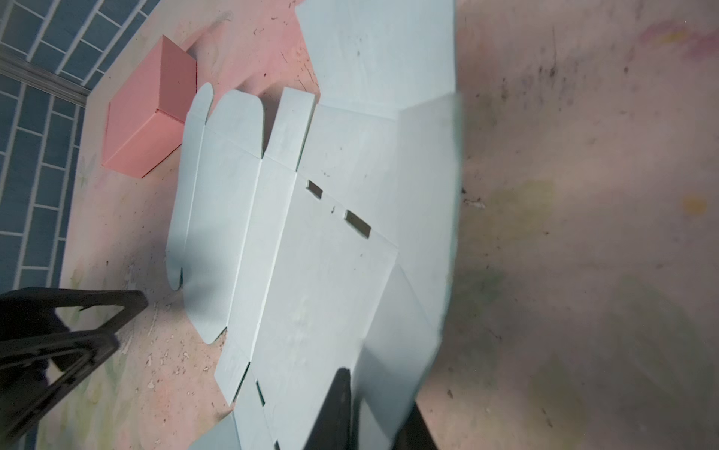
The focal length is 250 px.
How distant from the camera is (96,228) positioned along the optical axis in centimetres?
41.9

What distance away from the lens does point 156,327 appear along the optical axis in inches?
11.19

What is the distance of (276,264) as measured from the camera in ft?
0.609

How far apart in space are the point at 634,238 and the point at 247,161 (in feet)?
0.845

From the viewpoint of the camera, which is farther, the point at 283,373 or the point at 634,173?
the point at 283,373

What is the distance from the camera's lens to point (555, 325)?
11.7 cm

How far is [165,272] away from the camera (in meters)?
0.291

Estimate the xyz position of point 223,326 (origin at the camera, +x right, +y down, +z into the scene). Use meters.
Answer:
(-0.126, 0.075, 0.223)

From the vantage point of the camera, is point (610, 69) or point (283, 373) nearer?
point (610, 69)

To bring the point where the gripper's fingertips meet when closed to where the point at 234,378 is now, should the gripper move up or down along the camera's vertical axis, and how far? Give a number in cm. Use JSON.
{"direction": "down", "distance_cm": 5.9}

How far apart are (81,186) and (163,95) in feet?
1.288

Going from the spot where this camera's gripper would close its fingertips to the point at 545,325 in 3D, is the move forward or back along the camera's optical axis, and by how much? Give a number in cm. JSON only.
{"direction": "forward", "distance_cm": 2.5}

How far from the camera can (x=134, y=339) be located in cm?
30.5

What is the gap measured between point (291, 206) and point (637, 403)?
199 mm

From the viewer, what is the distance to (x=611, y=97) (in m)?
0.119

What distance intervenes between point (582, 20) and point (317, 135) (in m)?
0.153

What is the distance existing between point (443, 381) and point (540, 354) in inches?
1.91

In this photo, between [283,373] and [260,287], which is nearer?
[283,373]

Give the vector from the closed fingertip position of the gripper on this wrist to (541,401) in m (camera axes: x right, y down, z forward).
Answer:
(0.081, 0.020, 0.021)

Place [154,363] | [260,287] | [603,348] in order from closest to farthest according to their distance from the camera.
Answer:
[603,348] < [260,287] < [154,363]

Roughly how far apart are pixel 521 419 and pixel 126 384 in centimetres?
41.3

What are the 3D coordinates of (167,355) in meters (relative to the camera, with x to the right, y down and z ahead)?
(-0.209, 0.118, 0.266)

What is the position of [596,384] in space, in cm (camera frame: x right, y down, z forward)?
(9.9, 5.9, 10.8)

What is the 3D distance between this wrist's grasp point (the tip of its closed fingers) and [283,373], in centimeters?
10.0

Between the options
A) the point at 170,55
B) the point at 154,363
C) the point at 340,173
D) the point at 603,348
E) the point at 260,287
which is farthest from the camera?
the point at 170,55

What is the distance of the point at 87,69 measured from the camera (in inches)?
24.19

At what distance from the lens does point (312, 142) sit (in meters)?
0.174
